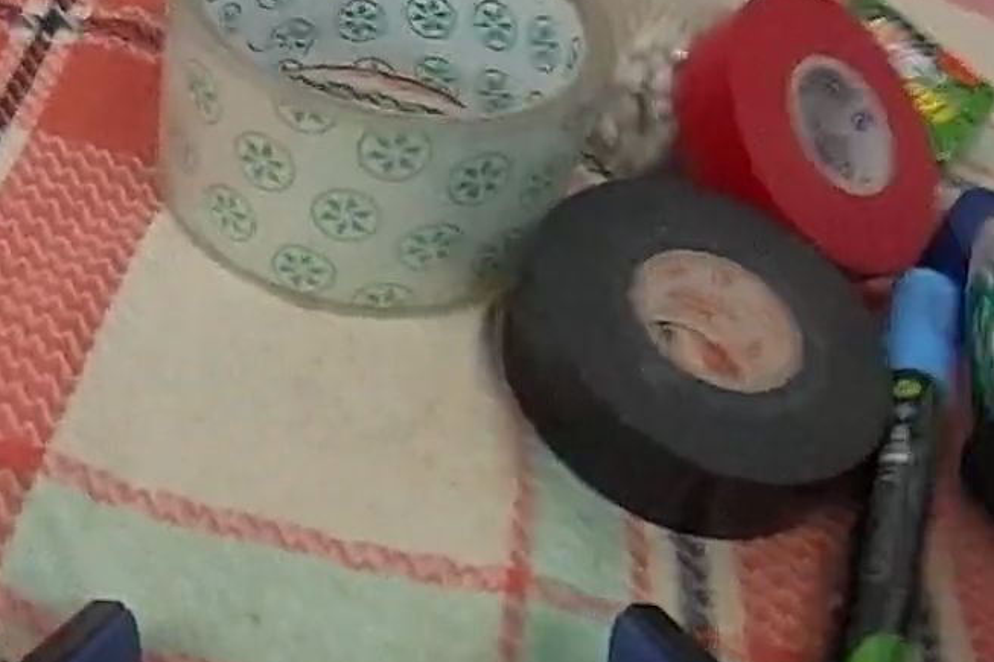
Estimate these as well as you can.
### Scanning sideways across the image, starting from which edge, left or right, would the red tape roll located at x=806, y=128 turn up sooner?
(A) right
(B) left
A

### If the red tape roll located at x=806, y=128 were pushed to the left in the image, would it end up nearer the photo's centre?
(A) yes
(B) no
A

